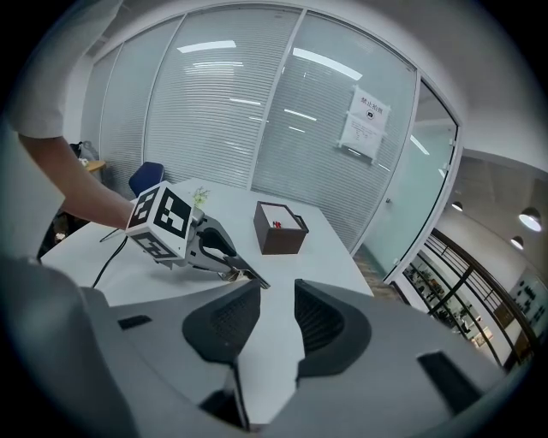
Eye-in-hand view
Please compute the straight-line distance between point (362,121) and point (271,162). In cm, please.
They're about 72.0 cm apart.
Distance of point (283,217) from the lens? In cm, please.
52.6 cm, roughly.
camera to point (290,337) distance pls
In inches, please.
I'd say 7.7 in.
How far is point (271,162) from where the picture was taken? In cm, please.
Depth: 85.7 cm.
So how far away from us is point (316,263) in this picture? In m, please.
0.410 m, roughly.
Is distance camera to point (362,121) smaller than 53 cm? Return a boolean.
False
